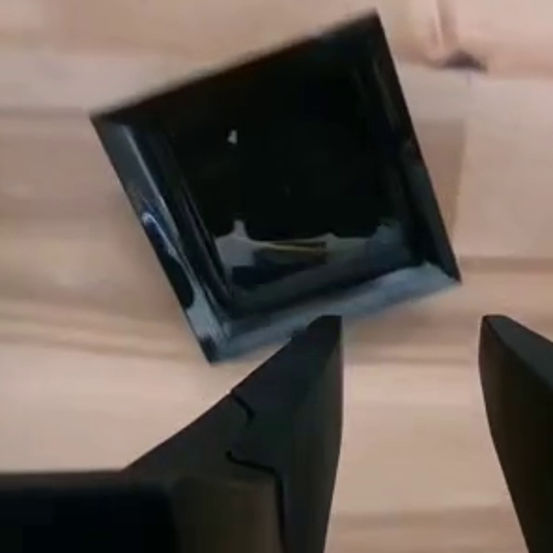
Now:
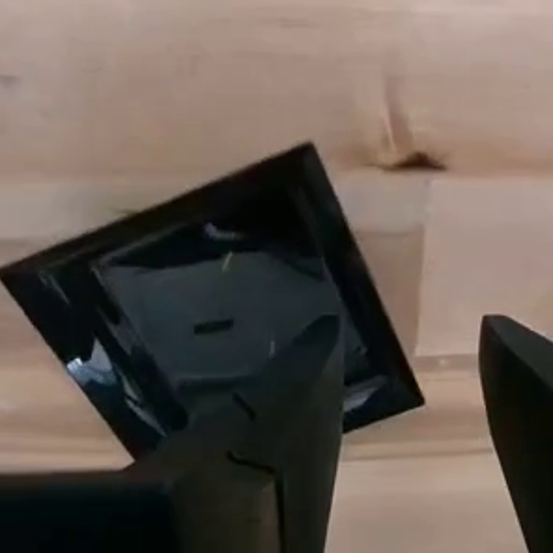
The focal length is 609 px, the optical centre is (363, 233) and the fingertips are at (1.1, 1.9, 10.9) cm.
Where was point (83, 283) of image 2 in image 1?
[161, 143]
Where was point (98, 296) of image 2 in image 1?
[173, 157]
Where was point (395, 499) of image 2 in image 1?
[418, 409]
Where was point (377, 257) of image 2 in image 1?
[426, 146]
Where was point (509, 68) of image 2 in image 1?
out of view
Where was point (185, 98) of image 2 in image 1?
out of view
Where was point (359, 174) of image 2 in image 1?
[410, 67]
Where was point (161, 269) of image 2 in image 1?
[233, 137]
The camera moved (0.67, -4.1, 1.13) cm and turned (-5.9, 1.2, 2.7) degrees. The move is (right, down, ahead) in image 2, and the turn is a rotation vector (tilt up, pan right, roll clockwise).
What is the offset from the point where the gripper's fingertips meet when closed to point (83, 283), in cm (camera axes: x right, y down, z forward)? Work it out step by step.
Same point in image 1: (161, 143)
Lens distortion: small
Corrected for the turn = (161, 143) rotated by (5.9, -1.2, -2.7) degrees = (137, 87)
Disparity in y = 87 - 283 = -196 px
Pixels from centre = 87 - 233 = -146 px
Depth = (focal length · move down - pixels from centre · move ahead) / disparity = (609 · (-4.1) - (-146) · 1.13) / (-196) = (-2496.9 - (-164.98)) / (-196) = -2331.92 / (-196) = 11.9 cm
Right of the camera = (x - centre x) · depth / focal length = (83 - 363) · 11.9 / 609 = -5.5 cm
Down from the camera = (y - centre y) · depth / focal length = (283 - 233) · 11.9 / 609 = 1.0 cm
From the fingertips = (right, down, depth) - fingertips = (-5.5, 1.0, 11.9) - (1.1, 1.9, 10.9) = (-6.6, -0.9, 1.0) cm
Between the fingers? no
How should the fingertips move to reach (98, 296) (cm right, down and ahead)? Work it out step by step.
Same point in image 1: (173, 157)
Lens distortion: small
Corrected for the turn = (173, 157) rotated by (5.9, -1.2, -2.7) degrees = (150, 101)
Disparity in y = 101 - 296 = -195 px
Pixels from centre = 101 - 233 = -132 px
Depth = (focal length · move down - pixels from centre · move ahead) / disparity = (609 · (-4.1) - (-132) · 1.13) / (-195) = (-2496.9 - (-149.16)) / (-195) = -2347.74 / (-195) = 12.0 cm
Right of the camera = (x - centre x) · depth / focal length = (98 - 363) · 12.0 / 609 = -5.2 cm
Down from the camera = (y - centre y) · depth / focal length = (296 - 233) · 12.0 / 609 = 1.2 cm
From the fingertips = (right, down, depth) - fingertips = (-5.2, 1.2, 12.0) - (1.1, 1.9, 10.9) = (-6.3, -0.7, 1.1) cm
Between the fingers? no
